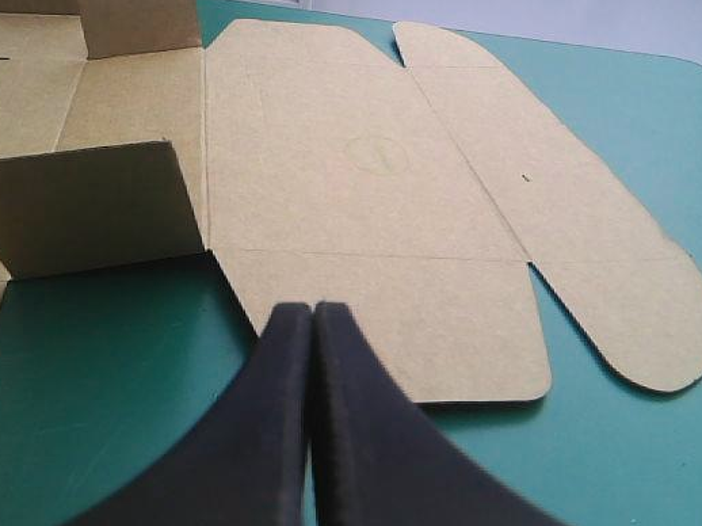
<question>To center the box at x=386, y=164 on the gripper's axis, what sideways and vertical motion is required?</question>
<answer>Right: 5.5 centimetres, down: 8.3 centimetres</answer>
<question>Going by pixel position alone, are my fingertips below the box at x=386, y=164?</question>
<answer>Yes</answer>
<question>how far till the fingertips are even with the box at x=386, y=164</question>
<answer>Approx. 32.7 centimetres</answer>
